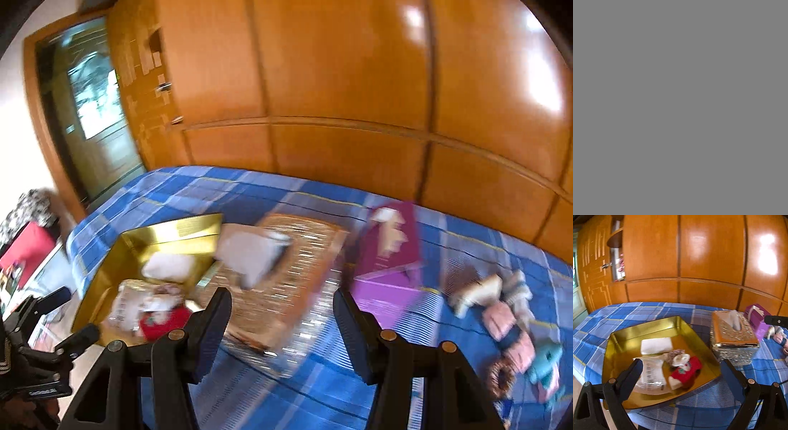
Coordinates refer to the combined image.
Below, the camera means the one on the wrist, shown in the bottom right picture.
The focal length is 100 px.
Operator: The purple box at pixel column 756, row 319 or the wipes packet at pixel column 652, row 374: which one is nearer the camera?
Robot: wipes packet
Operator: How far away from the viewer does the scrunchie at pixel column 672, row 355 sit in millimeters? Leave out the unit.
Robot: 240
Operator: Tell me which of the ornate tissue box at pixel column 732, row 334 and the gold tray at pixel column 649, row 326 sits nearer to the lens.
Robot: ornate tissue box
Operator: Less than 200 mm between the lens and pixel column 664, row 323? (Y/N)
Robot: N
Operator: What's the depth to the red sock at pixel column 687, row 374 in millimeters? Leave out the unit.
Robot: 202
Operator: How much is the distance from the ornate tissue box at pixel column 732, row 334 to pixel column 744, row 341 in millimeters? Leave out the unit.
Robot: 37
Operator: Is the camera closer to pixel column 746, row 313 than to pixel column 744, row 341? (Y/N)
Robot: N
